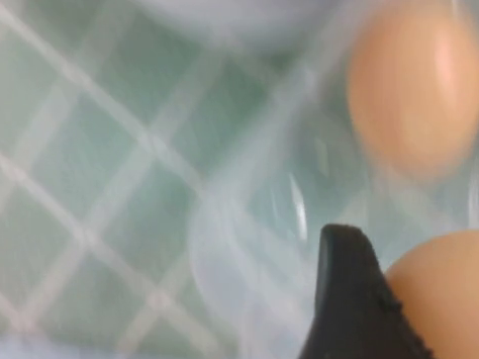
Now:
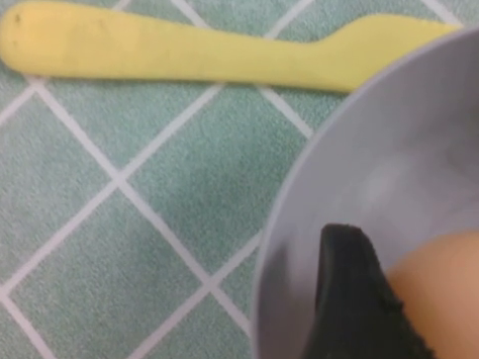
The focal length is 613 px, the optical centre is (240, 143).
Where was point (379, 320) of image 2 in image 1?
on the gripper
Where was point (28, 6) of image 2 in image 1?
out of view
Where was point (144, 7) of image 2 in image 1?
out of view
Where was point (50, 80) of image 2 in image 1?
out of view
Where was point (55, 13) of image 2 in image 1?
out of view
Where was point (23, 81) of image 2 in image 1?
out of view
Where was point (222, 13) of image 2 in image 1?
out of view
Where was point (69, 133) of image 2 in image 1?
out of view
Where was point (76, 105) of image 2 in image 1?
out of view
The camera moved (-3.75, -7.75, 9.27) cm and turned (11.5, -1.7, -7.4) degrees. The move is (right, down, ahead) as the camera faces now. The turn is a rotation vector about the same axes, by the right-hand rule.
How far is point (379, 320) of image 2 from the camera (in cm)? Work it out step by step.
Same point in image 1: it moves with the camera, so can't triangulate
Estimated depth: about 8.0 cm
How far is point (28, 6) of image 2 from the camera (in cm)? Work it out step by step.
Same point in image 1: out of view, so can't triangulate
Estimated depth: about 21.7 cm
